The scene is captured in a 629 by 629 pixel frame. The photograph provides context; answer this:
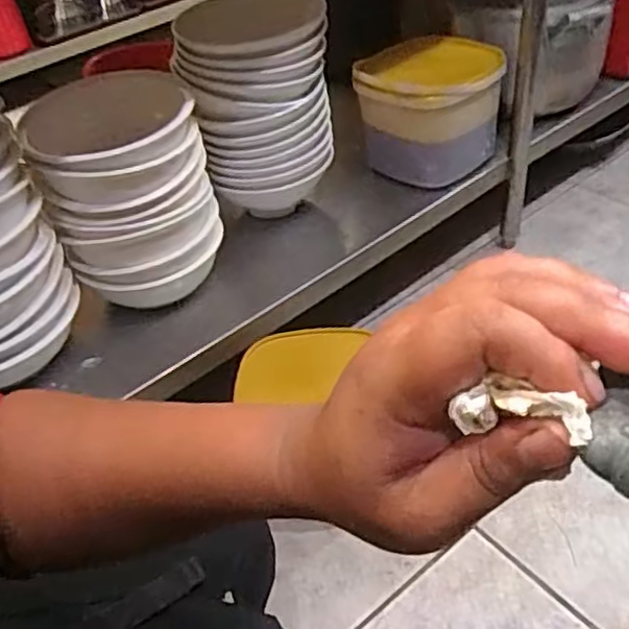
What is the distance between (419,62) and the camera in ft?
3.896

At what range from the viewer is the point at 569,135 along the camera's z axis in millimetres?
1365

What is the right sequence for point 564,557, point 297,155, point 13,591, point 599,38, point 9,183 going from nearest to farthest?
point 13,591, point 9,183, point 564,557, point 297,155, point 599,38

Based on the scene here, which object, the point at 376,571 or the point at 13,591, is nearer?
the point at 13,591

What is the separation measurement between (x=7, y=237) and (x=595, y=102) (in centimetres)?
114.4

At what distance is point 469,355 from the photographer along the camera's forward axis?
0.199m

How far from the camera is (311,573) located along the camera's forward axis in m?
0.883

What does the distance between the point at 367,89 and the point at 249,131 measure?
238 millimetres

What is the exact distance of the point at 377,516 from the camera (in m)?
0.224

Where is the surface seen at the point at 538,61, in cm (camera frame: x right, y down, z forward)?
(40.3, -45.2, 122.9)

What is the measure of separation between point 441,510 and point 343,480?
0.115 ft

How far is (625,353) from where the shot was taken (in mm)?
198

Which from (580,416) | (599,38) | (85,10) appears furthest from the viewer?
(85,10)

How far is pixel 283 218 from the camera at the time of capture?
1181mm

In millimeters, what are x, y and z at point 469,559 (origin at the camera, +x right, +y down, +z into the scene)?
(207, 325, 875)

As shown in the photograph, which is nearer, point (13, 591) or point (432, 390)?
point (432, 390)

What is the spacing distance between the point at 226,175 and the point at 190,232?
0.638ft

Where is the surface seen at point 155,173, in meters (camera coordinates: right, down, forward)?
(-0.202, -0.178, 0.875)

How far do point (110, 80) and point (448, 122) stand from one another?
1.757 feet

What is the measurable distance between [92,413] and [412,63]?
39.70 inches

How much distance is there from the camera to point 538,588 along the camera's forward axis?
0.840m

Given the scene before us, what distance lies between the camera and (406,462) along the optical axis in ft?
0.727

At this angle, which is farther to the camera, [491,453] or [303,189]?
[303,189]
